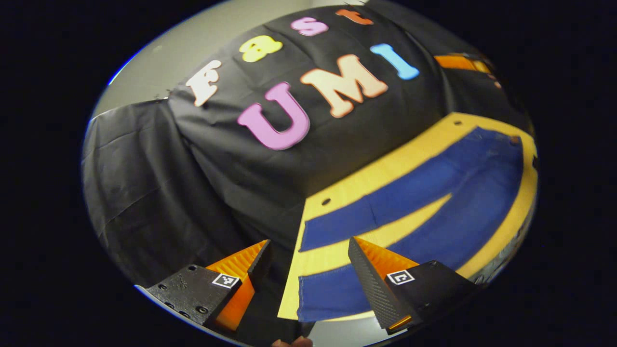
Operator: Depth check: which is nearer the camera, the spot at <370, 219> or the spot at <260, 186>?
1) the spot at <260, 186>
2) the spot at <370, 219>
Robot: 2)
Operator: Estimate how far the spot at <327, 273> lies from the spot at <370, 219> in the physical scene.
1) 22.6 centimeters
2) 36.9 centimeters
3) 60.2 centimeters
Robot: 1)
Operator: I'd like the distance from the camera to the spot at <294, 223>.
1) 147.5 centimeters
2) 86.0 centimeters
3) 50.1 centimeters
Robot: 2)
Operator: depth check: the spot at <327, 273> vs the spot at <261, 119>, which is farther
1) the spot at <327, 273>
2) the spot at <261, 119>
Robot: 2)
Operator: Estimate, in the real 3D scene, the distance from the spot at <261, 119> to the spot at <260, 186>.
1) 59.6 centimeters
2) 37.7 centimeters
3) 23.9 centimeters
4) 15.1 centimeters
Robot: 2)
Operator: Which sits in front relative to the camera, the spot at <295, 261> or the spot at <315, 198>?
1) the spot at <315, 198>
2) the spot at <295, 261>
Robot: 2)
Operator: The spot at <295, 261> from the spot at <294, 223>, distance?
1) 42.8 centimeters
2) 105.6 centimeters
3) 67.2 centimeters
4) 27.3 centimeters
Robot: 1)
